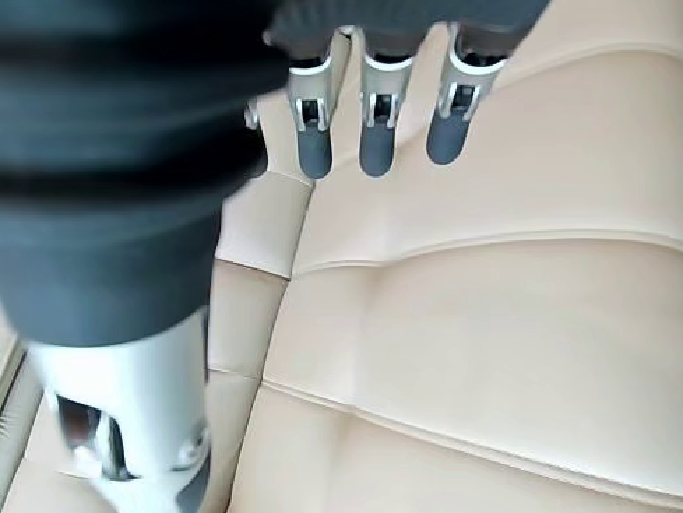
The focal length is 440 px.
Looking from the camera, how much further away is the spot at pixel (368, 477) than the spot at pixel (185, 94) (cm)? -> 43.5 centimetres.
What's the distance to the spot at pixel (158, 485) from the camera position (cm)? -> 10.1 centimetres.
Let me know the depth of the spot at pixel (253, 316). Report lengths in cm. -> 79.2 centimetres.
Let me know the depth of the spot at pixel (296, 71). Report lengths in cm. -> 13.3 centimetres.
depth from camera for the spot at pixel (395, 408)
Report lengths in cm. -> 49.1 centimetres.
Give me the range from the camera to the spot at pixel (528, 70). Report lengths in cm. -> 50.8 centimetres.
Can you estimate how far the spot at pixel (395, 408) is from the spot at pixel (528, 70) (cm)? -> 39.4 centimetres.
